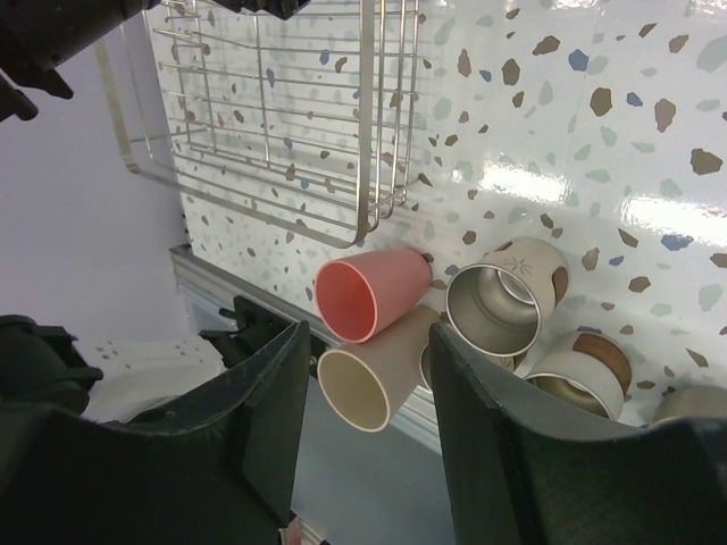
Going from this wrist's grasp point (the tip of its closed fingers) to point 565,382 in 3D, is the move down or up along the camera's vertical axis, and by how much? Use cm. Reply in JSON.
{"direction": "down", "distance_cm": 7.2}

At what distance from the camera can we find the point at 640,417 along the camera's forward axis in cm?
38.1

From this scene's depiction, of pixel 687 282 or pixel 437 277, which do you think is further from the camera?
pixel 437 277

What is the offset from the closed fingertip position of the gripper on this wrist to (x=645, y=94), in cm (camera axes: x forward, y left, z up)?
(14.5, -18.4, 14.1)

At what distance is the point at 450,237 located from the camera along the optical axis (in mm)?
436

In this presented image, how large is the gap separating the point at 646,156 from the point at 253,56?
420 millimetres

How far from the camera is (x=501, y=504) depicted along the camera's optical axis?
0.222 ft

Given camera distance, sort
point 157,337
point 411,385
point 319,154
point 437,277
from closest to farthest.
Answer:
point 411,385
point 437,277
point 319,154
point 157,337

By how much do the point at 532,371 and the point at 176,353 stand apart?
38.0 cm

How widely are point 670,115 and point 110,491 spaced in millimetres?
356

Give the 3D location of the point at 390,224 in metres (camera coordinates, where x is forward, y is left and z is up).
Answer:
(0.477, -0.019, 0.059)

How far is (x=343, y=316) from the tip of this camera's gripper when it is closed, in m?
0.28

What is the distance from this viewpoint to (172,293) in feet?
2.82

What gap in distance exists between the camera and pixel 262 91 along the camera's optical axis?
0.52 meters

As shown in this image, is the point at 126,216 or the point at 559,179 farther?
the point at 126,216

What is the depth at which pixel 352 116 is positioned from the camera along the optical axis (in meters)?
0.45

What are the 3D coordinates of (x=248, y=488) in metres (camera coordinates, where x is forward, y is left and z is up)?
(0.078, 0.022, -0.037)

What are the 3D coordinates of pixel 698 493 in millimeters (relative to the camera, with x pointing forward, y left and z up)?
(32, -24, -16)

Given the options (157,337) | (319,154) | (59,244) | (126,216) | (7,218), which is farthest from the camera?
(157,337)

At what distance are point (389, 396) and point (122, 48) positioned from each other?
64.2 centimetres

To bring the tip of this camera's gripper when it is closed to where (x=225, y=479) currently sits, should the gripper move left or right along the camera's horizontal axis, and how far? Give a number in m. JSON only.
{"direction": "left", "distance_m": 0.021}

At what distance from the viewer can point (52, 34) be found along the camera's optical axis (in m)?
0.20

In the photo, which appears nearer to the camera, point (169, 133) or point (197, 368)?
point (197, 368)

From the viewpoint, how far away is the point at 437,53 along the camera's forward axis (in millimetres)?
374

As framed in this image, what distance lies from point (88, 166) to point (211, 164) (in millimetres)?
200

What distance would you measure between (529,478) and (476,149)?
0.36 meters

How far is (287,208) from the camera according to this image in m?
0.57
